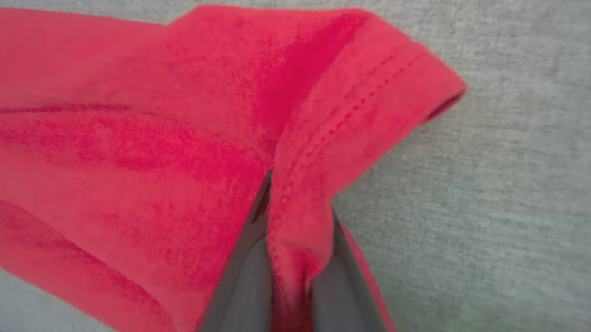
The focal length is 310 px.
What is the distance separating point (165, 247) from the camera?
0.123m

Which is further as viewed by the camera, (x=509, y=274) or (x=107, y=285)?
(x=107, y=285)

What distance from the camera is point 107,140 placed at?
0.130 metres

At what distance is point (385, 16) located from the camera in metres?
0.092

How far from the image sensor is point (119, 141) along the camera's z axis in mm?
127

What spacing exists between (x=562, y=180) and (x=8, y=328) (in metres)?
0.300

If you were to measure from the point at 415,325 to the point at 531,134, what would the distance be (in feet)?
0.212

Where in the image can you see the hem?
[330, 130]

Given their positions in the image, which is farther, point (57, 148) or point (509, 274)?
point (57, 148)

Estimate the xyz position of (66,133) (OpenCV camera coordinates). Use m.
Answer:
(-0.108, -0.015, 0.137)

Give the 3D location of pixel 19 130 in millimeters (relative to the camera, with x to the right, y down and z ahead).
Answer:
(-142, -18, 146)

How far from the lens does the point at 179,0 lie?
11.5 centimetres

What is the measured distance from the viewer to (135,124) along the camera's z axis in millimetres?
123

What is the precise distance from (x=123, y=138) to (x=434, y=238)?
0.124 meters

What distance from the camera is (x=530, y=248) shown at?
86mm

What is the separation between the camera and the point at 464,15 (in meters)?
0.086

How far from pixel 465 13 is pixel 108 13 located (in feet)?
0.462
